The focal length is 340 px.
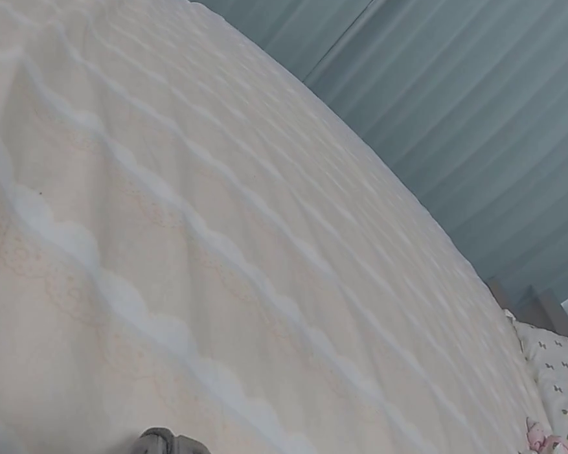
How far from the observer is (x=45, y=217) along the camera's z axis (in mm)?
115

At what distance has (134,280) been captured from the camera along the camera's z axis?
13.1 centimetres

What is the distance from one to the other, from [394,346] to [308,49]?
1.364 meters

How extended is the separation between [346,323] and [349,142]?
2.219 ft

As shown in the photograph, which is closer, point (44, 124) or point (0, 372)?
point (0, 372)

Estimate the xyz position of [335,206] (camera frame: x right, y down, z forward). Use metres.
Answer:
(0.061, -0.023, 0.409)

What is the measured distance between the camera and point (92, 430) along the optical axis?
0.264 ft

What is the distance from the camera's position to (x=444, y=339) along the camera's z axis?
1.388 feet

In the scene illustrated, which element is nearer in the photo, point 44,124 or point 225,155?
point 44,124

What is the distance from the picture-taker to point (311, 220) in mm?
323

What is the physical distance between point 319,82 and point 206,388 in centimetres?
147.6

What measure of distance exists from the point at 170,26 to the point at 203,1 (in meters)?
1.064

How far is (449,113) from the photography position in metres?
1.389

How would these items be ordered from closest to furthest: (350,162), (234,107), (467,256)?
(234,107)
(350,162)
(467,256)

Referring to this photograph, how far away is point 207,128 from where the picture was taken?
11.58 inches

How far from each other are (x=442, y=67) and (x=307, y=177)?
49.29 inches

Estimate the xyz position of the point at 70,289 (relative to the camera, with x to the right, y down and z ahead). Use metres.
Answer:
(-0.077, 0.022, 0.104)

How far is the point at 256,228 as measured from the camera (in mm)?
238

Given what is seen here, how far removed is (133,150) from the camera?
193 millimetres

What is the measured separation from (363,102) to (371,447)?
143.3cm

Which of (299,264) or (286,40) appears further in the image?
(286,40)

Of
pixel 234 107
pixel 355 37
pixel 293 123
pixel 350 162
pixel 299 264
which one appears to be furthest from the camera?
pixel 355 37

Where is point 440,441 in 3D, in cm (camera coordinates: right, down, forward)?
(14.6, 17.3, 25.7)
